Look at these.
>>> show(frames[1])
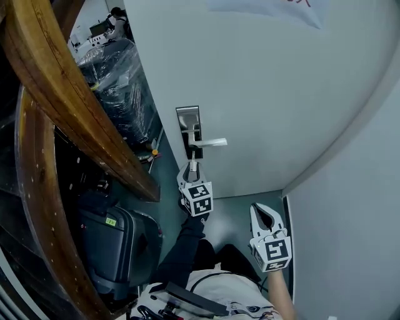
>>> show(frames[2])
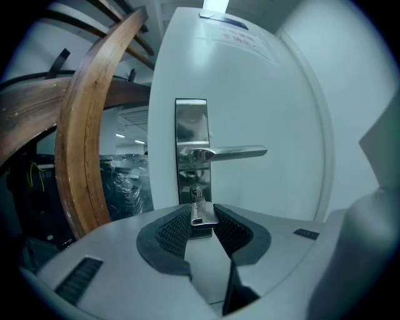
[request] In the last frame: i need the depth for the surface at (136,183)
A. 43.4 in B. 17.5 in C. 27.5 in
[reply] C.
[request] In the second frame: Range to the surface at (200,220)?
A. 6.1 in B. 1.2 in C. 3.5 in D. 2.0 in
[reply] C.
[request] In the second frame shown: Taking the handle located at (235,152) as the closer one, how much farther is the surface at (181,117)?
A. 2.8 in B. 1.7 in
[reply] B.
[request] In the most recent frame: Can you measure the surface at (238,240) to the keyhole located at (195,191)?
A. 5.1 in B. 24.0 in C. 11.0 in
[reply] A.
